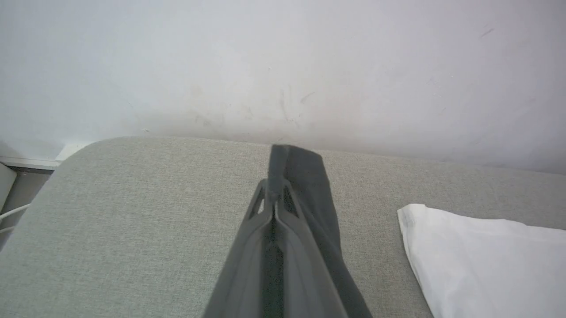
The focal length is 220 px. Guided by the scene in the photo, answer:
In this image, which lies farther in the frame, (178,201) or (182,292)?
(178,201)

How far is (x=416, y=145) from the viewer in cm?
40.9

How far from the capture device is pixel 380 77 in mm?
305

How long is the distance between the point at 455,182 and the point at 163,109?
496mm

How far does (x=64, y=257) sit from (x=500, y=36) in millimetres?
525

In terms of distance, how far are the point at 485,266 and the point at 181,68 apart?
0.455m

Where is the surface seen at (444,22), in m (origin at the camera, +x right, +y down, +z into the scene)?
(0.185, -0.149, 0.237)

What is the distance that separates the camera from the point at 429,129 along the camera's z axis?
372 millimetres

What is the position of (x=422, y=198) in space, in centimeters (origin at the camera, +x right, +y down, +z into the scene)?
(17.4, 5.6, 26.5)

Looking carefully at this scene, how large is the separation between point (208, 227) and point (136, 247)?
69 millimetres

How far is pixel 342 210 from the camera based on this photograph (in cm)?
24.7

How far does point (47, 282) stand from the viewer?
0.610 ft

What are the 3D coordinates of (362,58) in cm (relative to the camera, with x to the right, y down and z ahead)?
(10.8, -12.6, 28.5)

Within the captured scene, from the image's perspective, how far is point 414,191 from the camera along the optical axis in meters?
0.272

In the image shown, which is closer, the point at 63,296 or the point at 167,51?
the point at 63,296

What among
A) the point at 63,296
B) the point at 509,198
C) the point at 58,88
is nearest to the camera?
the point at 63,296

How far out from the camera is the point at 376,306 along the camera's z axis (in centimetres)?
18.6

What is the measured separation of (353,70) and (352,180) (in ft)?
0.500

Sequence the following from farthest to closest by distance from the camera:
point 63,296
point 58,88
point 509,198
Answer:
point 58,88
point 509,198
point 63,296

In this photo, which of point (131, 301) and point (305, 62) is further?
point (305, 62)

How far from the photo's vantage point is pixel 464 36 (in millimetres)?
246

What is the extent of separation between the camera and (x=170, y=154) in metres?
0.287

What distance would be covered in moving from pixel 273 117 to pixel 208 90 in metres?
0.120
